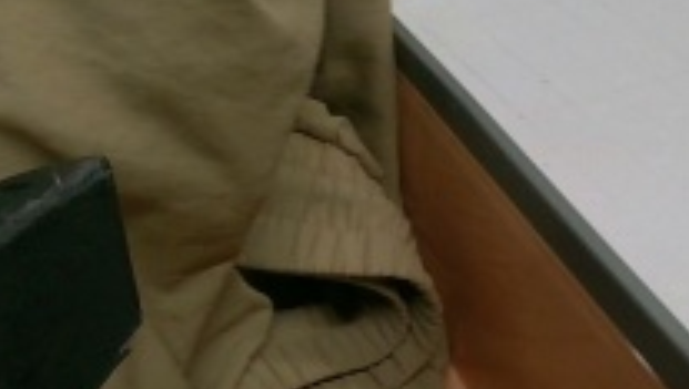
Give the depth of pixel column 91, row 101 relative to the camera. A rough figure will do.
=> Roughly 147 millimetres
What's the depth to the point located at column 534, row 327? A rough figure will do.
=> Roughly 175 millimetres
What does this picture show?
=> It shows a close view of tan fabric with a gathered edge next to an orange-brown panel with a dark grey rim, with a pale surface on the right and a dark blocky object on the left.
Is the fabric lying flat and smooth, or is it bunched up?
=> The fabric is bunched up, with folds and gathers in it.
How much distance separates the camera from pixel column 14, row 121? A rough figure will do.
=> Roughly 146 millimetres
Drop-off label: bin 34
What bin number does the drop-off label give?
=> Bin 34
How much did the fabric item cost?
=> The photo doesn't show a price, so I can't tell what it cost.
